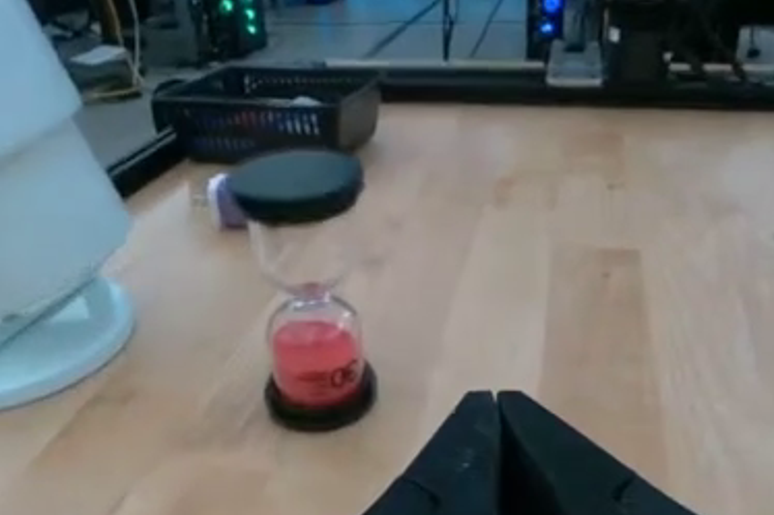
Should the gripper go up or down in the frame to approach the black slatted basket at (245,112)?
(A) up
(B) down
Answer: A
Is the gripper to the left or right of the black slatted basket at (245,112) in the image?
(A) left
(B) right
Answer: B
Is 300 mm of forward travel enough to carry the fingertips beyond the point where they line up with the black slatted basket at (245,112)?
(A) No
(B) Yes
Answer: A
